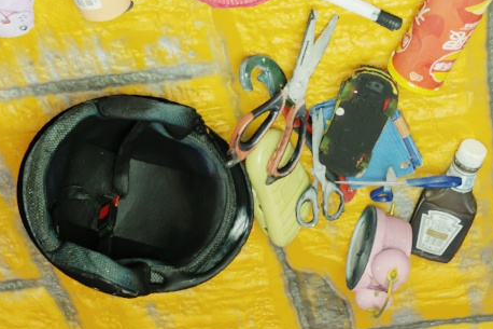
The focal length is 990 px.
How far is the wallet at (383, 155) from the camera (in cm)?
125.3
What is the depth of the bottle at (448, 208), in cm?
132.8
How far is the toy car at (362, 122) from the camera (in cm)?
119.6
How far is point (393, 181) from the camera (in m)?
1.250
